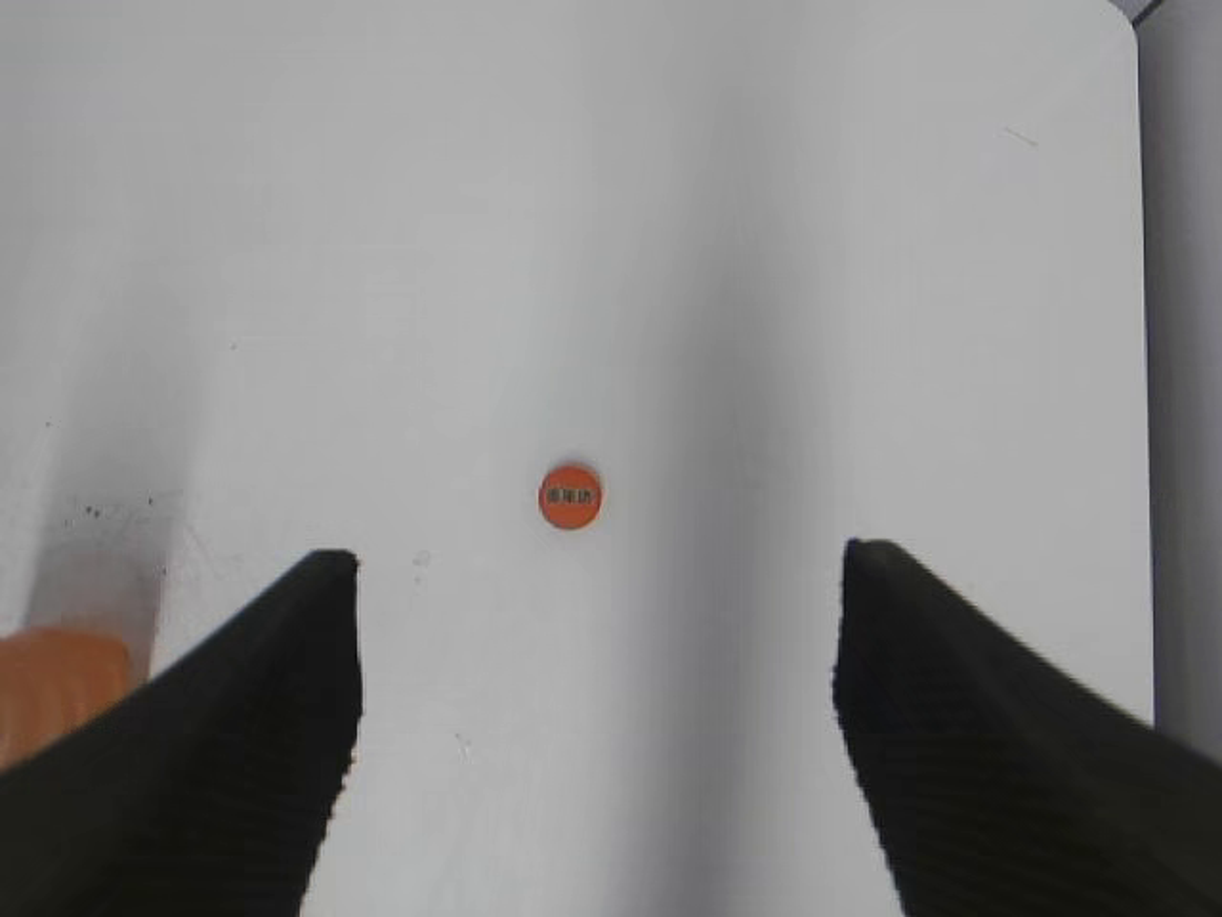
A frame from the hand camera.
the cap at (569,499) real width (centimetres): 2.9
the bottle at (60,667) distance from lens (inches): 14.7
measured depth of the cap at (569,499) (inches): 17.0
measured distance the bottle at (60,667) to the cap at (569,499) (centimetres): 21.6
